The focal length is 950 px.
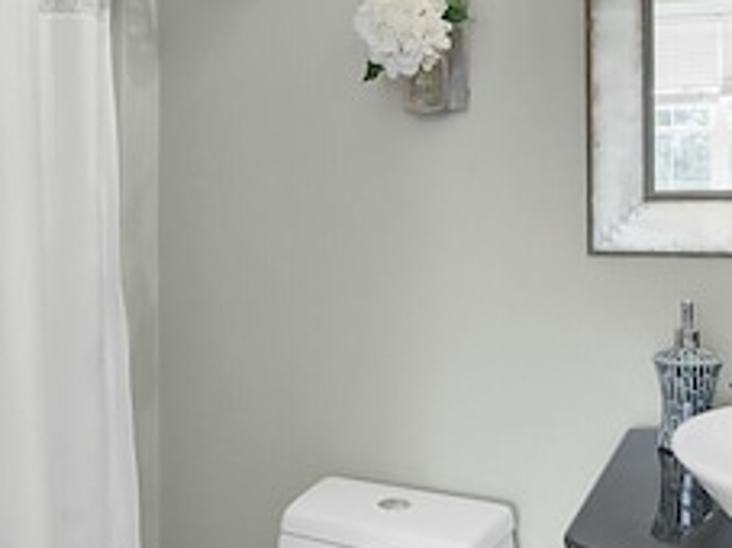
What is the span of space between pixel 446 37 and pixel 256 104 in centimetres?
44

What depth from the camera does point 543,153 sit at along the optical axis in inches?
63.4

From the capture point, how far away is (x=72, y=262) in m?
1.61

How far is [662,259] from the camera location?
1.54 metres

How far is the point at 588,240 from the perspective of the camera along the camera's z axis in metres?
1.57

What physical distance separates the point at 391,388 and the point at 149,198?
65cm

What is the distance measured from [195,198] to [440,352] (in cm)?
60

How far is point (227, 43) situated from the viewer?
72.7 inches

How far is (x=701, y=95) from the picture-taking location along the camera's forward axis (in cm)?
149

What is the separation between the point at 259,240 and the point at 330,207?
0.17 metres

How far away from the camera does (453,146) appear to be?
1.67m

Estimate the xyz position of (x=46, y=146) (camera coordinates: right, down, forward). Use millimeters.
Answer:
(-538, -215, 1551)

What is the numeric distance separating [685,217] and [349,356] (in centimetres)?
64

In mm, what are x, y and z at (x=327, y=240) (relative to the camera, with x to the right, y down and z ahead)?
(-78, -68, 1790)

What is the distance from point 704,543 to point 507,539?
23.0 inches

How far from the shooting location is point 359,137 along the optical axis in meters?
1.74

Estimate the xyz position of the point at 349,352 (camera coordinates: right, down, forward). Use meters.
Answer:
(-0.04, 0.14, 1.79)

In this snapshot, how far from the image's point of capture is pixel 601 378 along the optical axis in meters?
1.59
